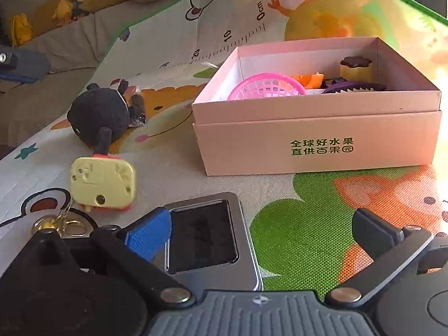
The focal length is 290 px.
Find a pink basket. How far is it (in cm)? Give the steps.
Position in the image: (266, 87)
Edges: (234, 87), (299, 82)
Apparent size = √((299 - 234)² + (87 - 82)²) = 65 px
Physical size ≈ 6.6 cm
Distance = focal length × physical size / apparent size = 290 × 6.6 / 65 = 29.4 cm
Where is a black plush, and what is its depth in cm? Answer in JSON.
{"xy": [99, 116], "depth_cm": 30.3}
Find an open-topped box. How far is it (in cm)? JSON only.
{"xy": [315, 143], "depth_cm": 22.1}
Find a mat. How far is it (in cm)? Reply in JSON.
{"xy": [296, 228], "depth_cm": 19.0}
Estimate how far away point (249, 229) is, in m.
0.20
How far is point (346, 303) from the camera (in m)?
0.06
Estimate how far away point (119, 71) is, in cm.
80.5
